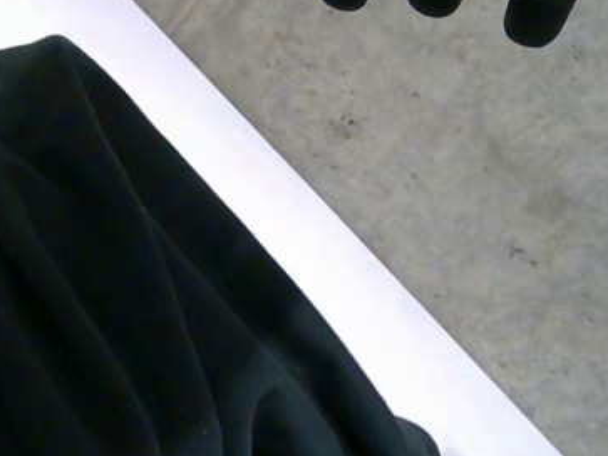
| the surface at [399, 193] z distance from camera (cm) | 67.7 |
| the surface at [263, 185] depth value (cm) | 62.7 |
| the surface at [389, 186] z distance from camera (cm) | 67.8 |
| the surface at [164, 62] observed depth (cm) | 65.6 |
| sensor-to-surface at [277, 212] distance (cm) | 60.8 |
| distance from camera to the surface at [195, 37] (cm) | 69.9 |
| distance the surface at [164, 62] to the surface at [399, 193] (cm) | 26.9 |
